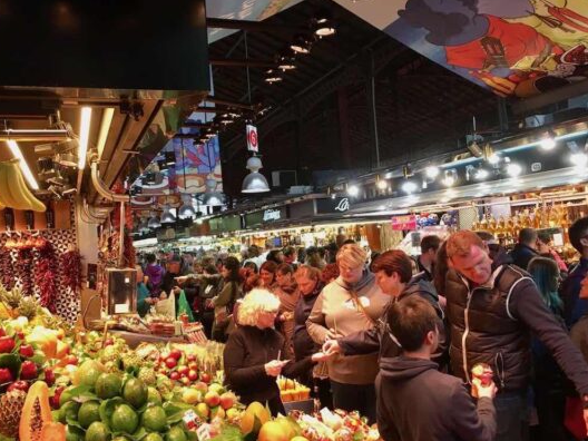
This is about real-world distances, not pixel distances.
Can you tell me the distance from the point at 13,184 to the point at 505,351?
2.96 meters

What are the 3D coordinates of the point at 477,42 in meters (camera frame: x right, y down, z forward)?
(2.36, -2.29, 7.71)

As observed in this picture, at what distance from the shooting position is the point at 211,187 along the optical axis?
1400 centimetres

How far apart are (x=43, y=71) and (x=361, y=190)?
1226cm

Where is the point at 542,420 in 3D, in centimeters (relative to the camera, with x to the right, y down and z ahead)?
(159, 128, 388)

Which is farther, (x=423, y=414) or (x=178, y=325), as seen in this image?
(x=178, y=325)

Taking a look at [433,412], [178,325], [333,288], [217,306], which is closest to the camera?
[433,412]

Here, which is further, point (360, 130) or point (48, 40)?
point (360, 130)

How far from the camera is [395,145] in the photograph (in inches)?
911

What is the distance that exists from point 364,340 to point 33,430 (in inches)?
98.1

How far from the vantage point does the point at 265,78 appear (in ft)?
25.2

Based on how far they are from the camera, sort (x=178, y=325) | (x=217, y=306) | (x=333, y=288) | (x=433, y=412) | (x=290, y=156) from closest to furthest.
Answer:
(x=433, y=412)
(x=333, y=288)
(x=178, y=325)
(x=217, y=306)
(x=290, y=156)

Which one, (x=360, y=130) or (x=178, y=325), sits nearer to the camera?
(x=178, y=325)

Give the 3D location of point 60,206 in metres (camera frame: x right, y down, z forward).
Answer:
(-3.47, -0.21, 8.86)

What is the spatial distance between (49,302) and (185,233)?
1999cm

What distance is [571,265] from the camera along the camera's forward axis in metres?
6.90

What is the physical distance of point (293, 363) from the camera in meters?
5.02

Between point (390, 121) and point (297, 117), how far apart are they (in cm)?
441

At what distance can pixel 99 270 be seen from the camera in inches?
278

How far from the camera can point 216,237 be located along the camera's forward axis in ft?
74.4

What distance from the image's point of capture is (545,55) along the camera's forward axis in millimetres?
7661

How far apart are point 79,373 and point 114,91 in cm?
119

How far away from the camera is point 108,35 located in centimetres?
244
